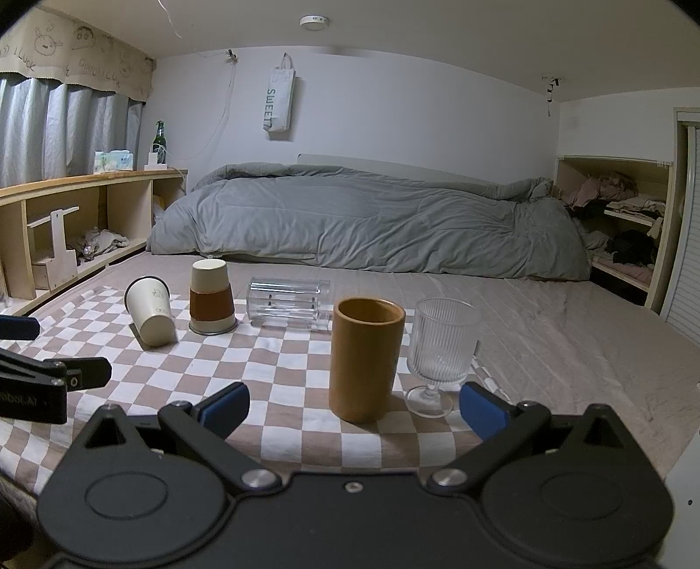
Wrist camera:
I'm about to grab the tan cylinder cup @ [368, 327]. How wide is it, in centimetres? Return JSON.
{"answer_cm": 6.6}
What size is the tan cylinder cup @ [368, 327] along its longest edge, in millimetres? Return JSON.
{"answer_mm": 134}
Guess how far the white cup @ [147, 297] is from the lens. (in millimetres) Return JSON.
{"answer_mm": 420}
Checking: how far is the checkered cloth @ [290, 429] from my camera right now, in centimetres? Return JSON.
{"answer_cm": 31.2}
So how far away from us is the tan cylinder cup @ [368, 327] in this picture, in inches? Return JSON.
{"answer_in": 11.5}
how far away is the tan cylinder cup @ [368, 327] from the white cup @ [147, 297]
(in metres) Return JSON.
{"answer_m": 0.354}
